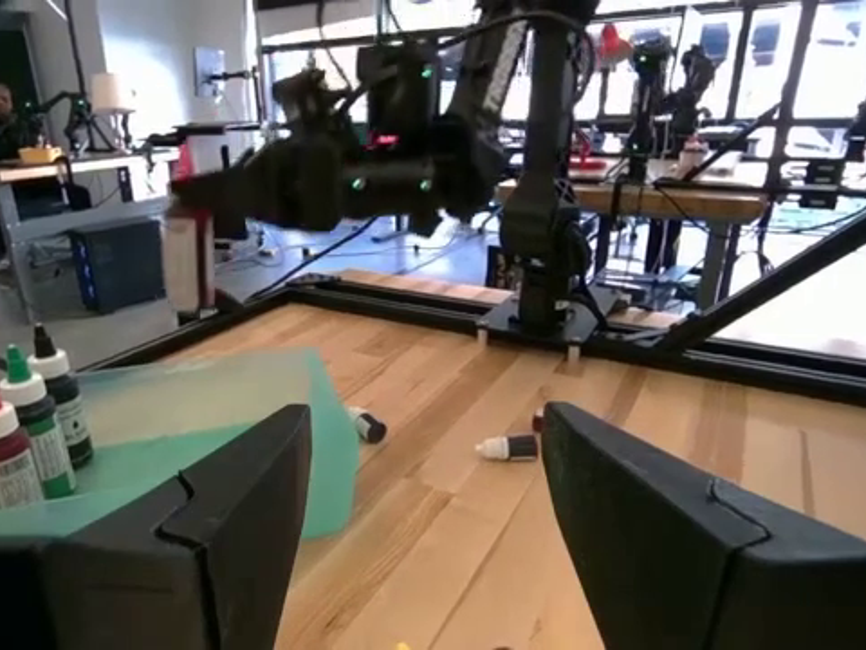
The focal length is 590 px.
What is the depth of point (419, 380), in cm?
60.8
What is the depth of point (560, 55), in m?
0.571
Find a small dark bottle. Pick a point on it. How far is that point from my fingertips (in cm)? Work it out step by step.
Where the fingertips would meet: pixel (431, 433), depth ≈ 11.0 cm
Small dark bottle: pixel (51, 360), depth ≈ 44.0 cm
Forward = object depth − fingertip depth = 44.0 − 11.0 = 33.0 cm
Right of the fingertips ≈ -25.7 cm
Down from the fingertips ≈ 0.3 cm
Distance = √(forward² + right² + down²) = √(33.0² + (-25.7)² + 0.3²) = 41.8 cm
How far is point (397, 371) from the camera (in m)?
0.629
